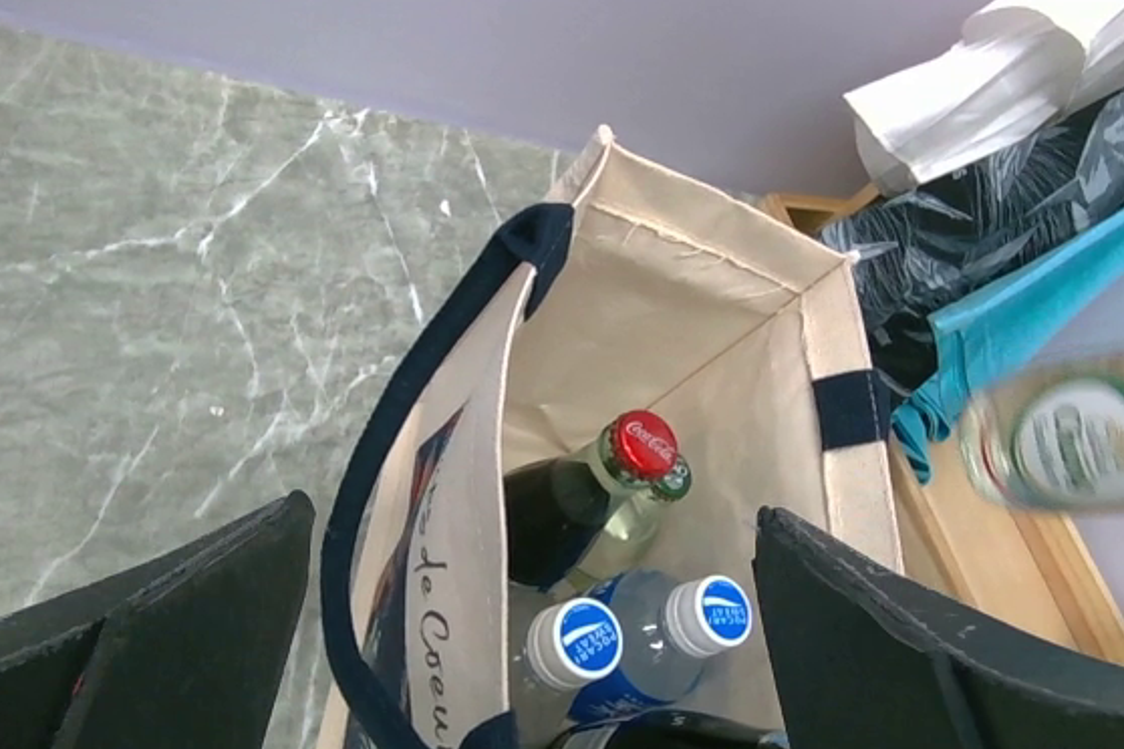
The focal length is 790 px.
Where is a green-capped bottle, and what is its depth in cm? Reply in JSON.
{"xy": [1084, 431], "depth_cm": 30.9}
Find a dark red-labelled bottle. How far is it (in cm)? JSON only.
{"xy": [560, 500], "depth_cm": 32.3}
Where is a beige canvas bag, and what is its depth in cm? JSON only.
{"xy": [633, 290], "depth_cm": 40.4}
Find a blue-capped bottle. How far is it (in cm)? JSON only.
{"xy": [677, 623], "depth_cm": 32.4}
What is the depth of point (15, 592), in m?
0.379
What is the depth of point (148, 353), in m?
0.460
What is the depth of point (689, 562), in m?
0.409
